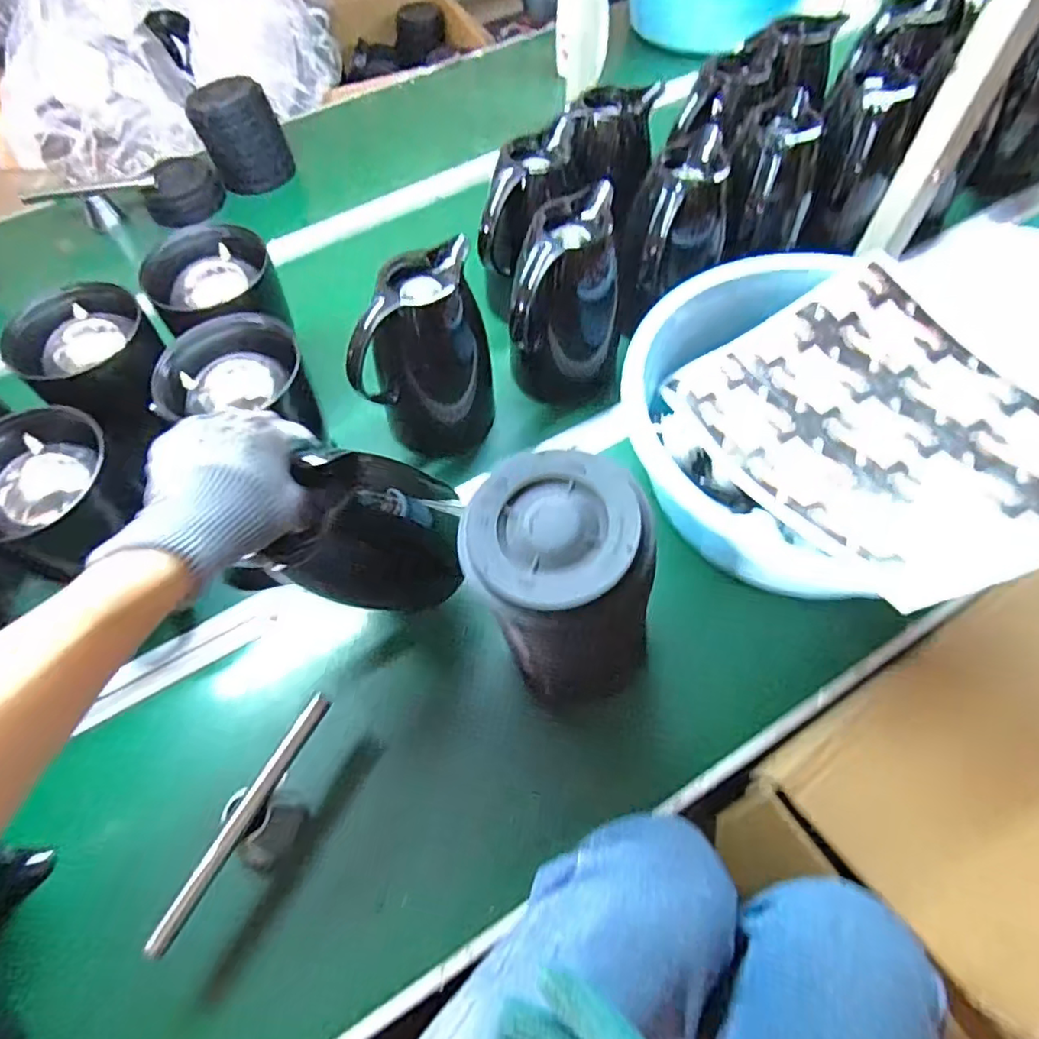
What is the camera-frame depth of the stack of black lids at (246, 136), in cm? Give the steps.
Opposite edges: (213, 81), (273, 191)
Real size across the line of sight ~ 20.3 cm
Size in the image = sqrt((273 - 213)**2 + (191 - 81)**2) = 125 px
Focal length ~ 610 px
Depth = focal length * real size / size in the image = 610 * 20.3 / 125 = 99.1 cm
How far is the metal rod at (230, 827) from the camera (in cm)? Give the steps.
Opposite edges: (324, 696), (149, 959)
Real size across the line of sight ~ 24.2 cm
Size in the image = sqrt((324 - 149)**2 + (959 - 696)**2) = 316 px
Depth = focal length * real size / size in the image = 610 * 24.2 / 316 = 46.7 cm
